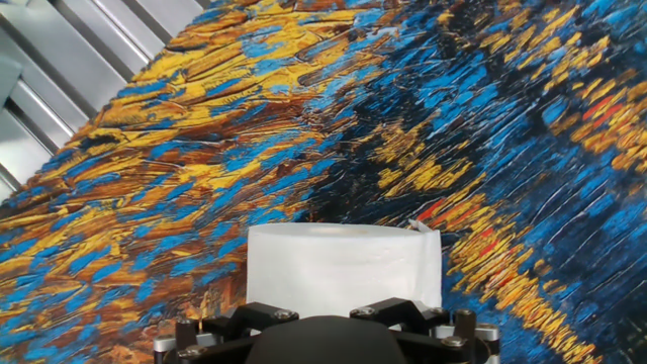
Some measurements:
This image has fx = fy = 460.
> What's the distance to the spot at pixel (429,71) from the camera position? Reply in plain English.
The camera sees the spot at pixel (429,71) at a depth of 34.5 centimeters.
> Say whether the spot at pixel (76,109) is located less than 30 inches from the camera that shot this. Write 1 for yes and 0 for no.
1
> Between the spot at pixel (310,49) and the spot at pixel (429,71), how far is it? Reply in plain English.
The spot at pixel (429,71) and the spot at pixel (310,49) sit about 9.1 centimeters from each other.
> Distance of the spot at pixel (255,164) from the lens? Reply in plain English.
From the viewpoint of this photo, the spot at pixel (255,164) is 34.5 centimeters away.
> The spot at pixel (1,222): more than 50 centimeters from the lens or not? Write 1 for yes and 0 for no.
0
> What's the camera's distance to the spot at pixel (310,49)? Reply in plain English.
The estimated depth of the spot at pixel (310,49) from the camera is 34.5 centimeters.
